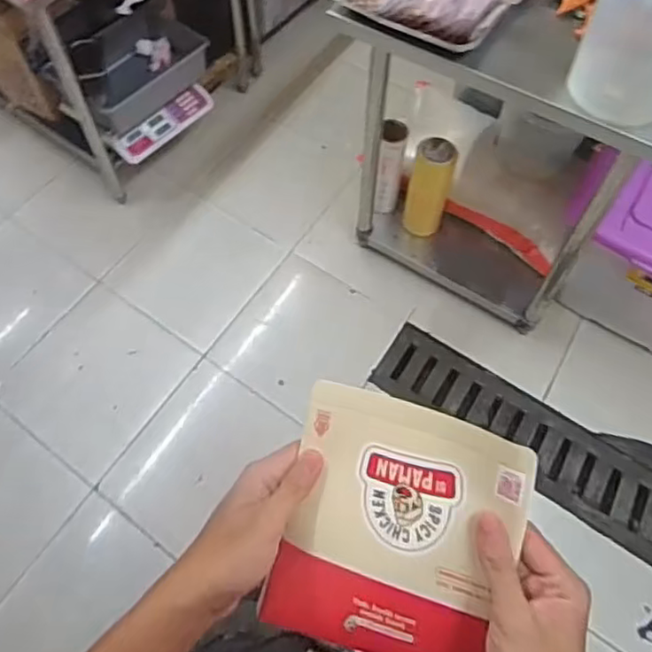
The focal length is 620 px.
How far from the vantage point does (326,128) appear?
6.987 ft

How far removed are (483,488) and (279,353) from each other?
1303 mm

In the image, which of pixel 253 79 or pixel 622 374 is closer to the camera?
pixel 622 374

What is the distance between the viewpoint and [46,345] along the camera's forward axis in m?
1.708

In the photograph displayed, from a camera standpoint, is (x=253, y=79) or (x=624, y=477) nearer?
(x=624, y=477)

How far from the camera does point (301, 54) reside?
2.080 m

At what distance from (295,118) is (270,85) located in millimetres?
167

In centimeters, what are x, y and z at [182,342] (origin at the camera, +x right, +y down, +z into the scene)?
(-39.0, 2.9, 172.9)

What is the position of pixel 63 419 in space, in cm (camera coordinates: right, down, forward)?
(-66.6, 21.8, 165.5)

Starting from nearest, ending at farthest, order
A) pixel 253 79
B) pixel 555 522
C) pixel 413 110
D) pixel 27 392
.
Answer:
pixel 555 522 < pixel 27 392 < pixel 413 110 < pixel 253 79

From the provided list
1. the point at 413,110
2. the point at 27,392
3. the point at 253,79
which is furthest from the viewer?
the point at 253,79

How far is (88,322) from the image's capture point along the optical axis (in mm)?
1745

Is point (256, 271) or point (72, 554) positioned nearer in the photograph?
point (72, 554)

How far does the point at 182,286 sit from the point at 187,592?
137.4 centimetres

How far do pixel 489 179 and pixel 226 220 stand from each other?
0.784 meters

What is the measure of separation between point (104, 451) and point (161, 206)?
28.21 inches

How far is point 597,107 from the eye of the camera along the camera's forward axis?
0.992 meters

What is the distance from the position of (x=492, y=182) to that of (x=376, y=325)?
0.520 metres

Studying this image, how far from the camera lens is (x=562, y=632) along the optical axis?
0.442 m

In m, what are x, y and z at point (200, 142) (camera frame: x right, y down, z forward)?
(-0.426, -0.631, 2.030)

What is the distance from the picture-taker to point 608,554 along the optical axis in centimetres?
148.9

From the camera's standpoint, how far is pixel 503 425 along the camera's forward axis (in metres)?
1.658

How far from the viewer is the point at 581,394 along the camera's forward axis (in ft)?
5.575
